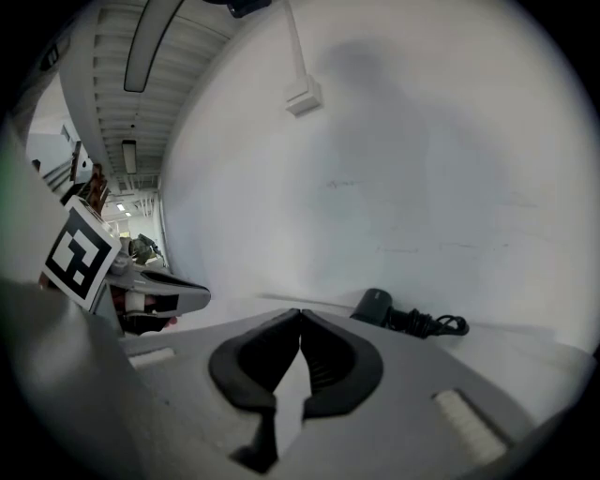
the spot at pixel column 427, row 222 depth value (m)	0.22
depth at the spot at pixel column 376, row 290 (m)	0.30
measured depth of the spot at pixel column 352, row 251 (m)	0.32
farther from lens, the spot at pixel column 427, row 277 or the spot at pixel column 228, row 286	spot at pixel column 228, row 286
